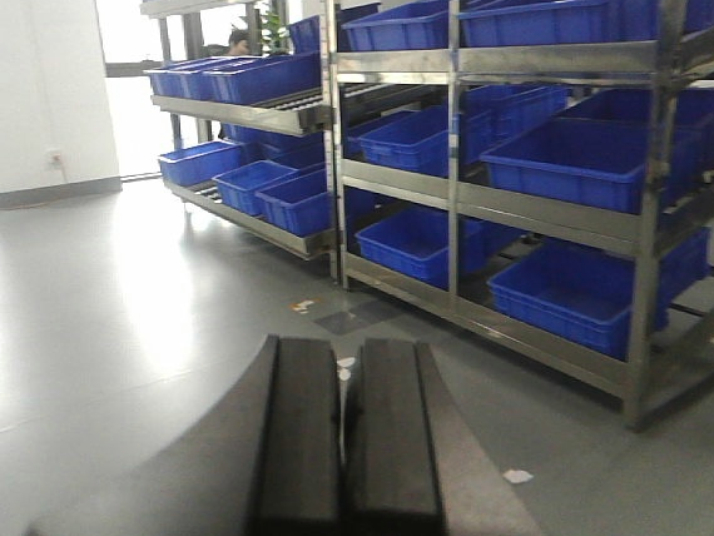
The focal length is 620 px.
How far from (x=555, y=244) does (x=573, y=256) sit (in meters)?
0.068

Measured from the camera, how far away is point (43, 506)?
1.418 meters

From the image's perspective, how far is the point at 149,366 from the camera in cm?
200.8

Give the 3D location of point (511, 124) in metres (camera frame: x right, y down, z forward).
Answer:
(0.553, -0.516, 2.239)

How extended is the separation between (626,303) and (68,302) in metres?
2.102

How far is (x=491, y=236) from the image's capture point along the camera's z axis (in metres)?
2.205

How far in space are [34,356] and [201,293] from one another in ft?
2.287

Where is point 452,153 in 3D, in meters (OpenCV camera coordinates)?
(0.292, -0.352, 1.900)

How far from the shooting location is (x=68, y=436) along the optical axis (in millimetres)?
1658

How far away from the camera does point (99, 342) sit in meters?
2.188

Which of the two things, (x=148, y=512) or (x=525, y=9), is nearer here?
(x=148, y=512)

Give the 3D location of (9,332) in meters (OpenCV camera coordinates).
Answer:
(-1.307, 0.243, 2.288)

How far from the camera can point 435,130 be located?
2.357 m

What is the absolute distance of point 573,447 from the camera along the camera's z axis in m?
1.582

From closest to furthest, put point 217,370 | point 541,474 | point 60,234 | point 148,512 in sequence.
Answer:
1. point 148,512
2. point 541,474
3. point 217,370
4. point 60,234

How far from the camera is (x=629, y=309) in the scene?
1637 mm

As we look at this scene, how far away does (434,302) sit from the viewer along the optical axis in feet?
6.966

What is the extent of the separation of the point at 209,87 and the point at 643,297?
222.3 cm

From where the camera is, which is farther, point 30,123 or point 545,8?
point 30,123

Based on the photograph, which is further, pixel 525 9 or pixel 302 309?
pixel 302 309

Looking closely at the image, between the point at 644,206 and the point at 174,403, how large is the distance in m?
1.349

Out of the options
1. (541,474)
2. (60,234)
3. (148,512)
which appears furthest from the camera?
(60,234)

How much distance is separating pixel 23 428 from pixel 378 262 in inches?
50.14
